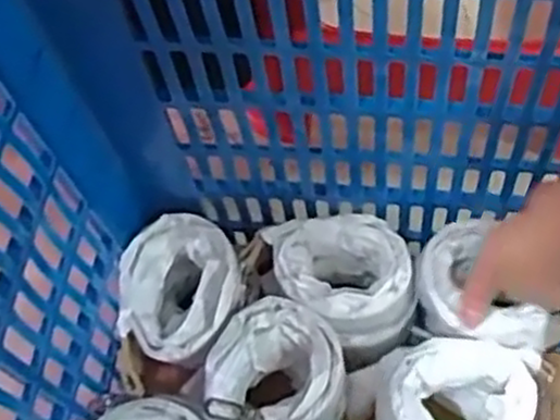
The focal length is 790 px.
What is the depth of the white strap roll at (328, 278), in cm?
61.1
